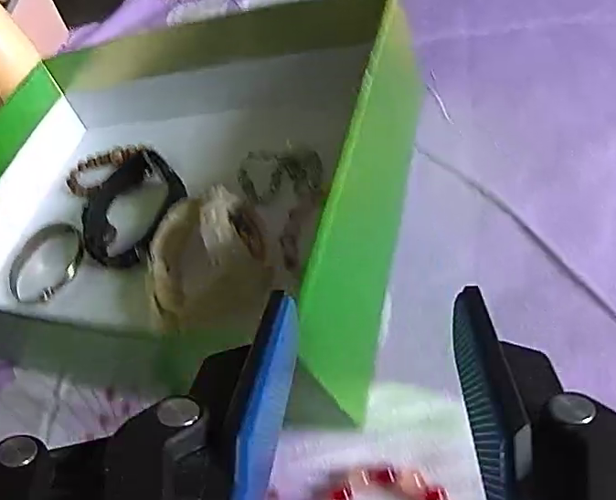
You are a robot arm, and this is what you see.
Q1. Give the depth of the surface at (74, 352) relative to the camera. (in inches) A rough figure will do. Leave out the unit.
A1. 9

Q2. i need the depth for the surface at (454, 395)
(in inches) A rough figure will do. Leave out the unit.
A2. 8

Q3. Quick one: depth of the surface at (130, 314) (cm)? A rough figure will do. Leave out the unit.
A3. 28

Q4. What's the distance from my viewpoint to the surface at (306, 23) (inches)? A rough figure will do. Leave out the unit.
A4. 12

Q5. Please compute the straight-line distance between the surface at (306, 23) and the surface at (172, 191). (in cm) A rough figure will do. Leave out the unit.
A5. 12

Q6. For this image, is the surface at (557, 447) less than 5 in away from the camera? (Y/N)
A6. Y

